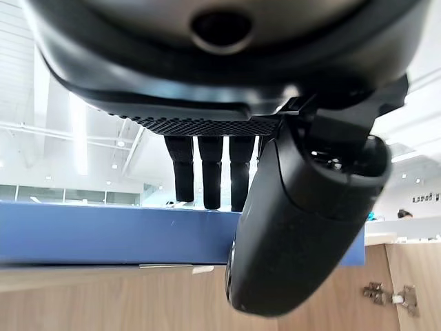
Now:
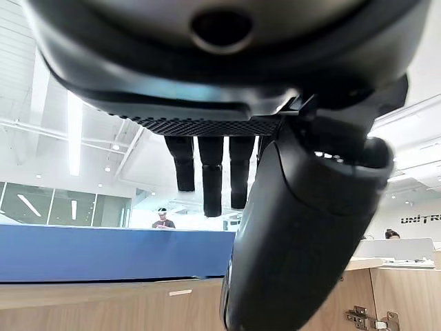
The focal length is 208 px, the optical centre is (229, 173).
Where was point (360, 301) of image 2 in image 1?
[375, 277]
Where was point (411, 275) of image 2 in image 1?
[427, 249]
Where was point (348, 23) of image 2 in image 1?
on the gripper
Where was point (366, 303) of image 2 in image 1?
[382, 278]
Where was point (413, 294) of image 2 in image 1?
[431, 267]
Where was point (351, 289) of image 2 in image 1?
[366, 266]
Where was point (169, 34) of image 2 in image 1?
on the gripper
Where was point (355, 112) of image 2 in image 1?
on the gripper
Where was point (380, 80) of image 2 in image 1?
on the gripper
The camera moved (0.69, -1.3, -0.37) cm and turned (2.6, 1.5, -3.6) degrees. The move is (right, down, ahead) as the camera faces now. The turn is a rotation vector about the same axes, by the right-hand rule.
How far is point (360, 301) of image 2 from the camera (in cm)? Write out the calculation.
Same point in image 1: (375, 277)
Lens distortion: small
Corrected for the turn = (375, 277) rotated by (-2.6, -1.5, 3.6) degrees = (363, 296)
Shift in y = 296 - 301 = -5 px, too small to triangulate
Estimated depth ~ 48.3 cm
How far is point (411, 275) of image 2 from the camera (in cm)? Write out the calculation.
Same point in image 1: (427, 249)
Lens distortion: small
Corrected for the turn = (427, 249) rotated by (-2.6, -1.5, 3.6) degrees = (415, 270)
Shift in y = 270 - 275 = -5 px, too small to triangulate
Estimated depth ~ 42.4 cm
